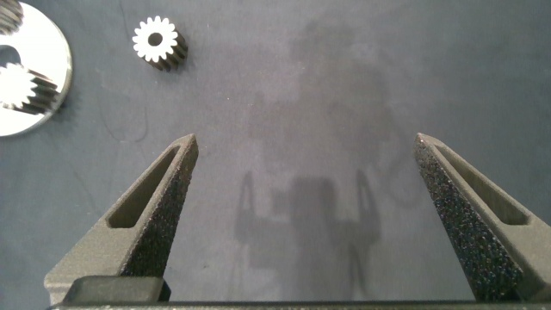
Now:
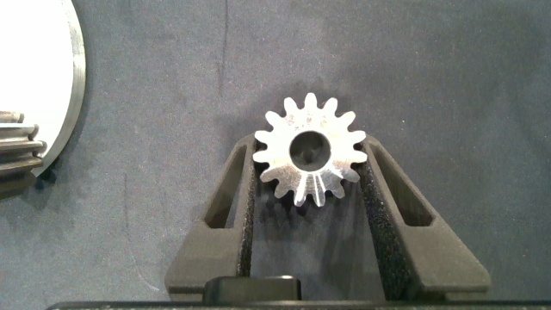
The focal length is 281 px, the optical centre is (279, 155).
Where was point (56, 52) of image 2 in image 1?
[57, 46]
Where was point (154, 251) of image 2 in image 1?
[118, 123]
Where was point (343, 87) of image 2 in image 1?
[178, 21]
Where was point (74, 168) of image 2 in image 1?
[73, 97]
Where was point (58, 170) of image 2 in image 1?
[67, 101]
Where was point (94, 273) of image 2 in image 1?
[92, 145]
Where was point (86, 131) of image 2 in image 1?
[76, 79]
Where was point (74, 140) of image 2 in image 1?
[71, 85]
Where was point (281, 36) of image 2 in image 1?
[147, 11]
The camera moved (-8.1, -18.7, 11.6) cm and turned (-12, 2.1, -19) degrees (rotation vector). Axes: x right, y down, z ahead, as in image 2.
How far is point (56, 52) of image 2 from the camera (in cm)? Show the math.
Same point in image 1: (57, 46)
Lens distortion: small
With the camera's turn undone = (57, 46) rotated by (12, -2.1, 19) degrees = (73, -118)
Disparity in y = -118 - 52 = -170 px
Pixels from centre = -118 - 155 = -273 px
Depth = (focal length * move down - pixels from centre * move ahead) / disparity = (281 * (-18.7) - (-273) * 11.6) / (-170) = (-5254.7 - (-3166.8)) / (-170) = -2087.9 / (-170) = 12.3 cm
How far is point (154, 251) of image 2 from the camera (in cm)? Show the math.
Same point in image 1: (118, 123)
Lens distortion: small
With the camera's turn undone = (118, 123) rotated by (12, -2.1, 19) degrees = (124, 2)
Disparity in y = 2 - 251 = -249 px
Pixels from centre = 2 - 155 = -153 px
Depth = (focal length * move down - pixels from centre * move ahead) / disparity = (281 * (-18.7) - (-153) * 11.6) / (-249) = (-5254.7 - (-1774.8)) / (-249) = -3479.9 / (-249) = 14.0 cm
